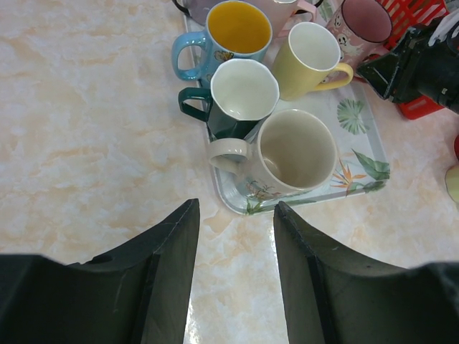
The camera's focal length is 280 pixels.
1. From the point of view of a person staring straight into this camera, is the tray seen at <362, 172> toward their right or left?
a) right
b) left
b
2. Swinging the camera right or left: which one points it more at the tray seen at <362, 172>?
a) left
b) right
b
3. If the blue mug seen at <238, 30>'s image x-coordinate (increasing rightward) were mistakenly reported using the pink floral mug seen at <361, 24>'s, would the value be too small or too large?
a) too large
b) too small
a
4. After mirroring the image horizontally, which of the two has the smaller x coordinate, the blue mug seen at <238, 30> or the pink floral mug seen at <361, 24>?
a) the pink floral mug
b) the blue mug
a
